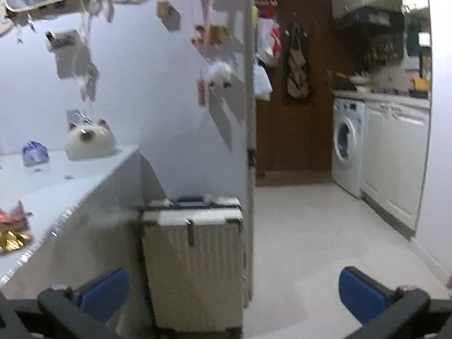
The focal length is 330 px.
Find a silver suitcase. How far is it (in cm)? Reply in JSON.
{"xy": [191, 240], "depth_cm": 106.1}
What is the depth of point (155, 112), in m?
1.153
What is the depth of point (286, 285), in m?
1.582
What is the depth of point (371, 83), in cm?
279.0
